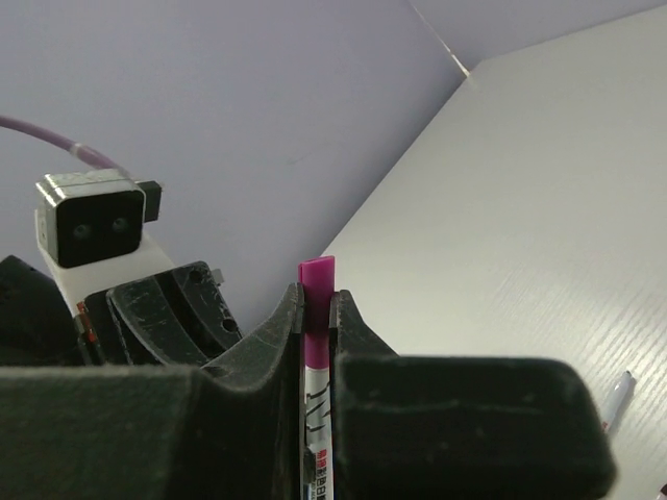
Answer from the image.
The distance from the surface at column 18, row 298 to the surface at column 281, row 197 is 57 cm.
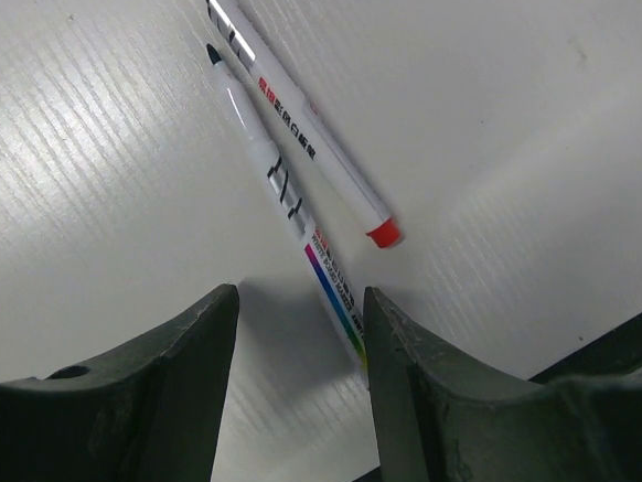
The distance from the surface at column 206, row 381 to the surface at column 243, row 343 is 5 cm.
